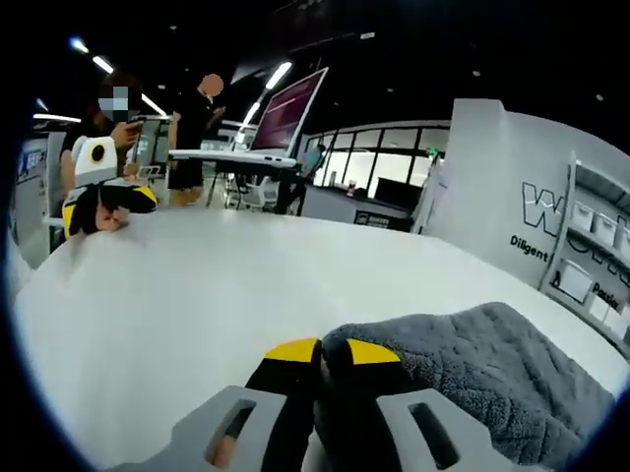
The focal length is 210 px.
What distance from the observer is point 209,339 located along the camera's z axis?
0.367ft

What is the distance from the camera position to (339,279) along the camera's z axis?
24.9 cm

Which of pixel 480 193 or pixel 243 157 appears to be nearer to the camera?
pixel 243 157

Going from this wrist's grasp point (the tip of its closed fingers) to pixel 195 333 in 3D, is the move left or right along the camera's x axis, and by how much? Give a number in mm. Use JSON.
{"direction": "left", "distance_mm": 100}

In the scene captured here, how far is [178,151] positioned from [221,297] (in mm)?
297

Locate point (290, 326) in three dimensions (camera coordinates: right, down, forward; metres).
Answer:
(-0.027, 0.063, 0.150)

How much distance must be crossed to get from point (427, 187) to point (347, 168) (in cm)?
338.9

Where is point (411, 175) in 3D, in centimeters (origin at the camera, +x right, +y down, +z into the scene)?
(161.6, -132.1, 355.3)

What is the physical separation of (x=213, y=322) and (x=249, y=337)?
3.1 cm

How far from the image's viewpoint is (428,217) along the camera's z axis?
228.2 cm

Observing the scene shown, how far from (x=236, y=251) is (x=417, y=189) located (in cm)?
353.8

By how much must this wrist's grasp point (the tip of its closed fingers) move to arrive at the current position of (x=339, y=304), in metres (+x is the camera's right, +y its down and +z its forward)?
(0.001, 0.002, 0.071)

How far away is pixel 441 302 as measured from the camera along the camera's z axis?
24.9cm

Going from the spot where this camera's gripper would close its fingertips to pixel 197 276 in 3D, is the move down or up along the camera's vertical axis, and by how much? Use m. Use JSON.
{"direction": "up", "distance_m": 0.025}

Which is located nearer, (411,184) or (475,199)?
(475,199)

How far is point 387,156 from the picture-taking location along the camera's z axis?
4082 mm

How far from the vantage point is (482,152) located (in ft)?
5.919

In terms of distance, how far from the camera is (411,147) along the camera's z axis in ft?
11.548

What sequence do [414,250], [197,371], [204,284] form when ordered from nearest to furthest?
1. [197,371]
2. [204,284]
3. [414,250]

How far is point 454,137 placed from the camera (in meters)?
2.053

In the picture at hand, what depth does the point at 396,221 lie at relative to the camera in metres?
2.486

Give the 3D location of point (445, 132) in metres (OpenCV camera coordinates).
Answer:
(2.097, -1.997, 2.838)

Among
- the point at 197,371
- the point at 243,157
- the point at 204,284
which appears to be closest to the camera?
the point at 197,371

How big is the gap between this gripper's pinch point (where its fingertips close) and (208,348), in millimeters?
90

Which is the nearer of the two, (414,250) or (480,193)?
(414,250)

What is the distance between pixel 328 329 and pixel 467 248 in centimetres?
256.8

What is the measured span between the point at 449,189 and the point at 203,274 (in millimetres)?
2722
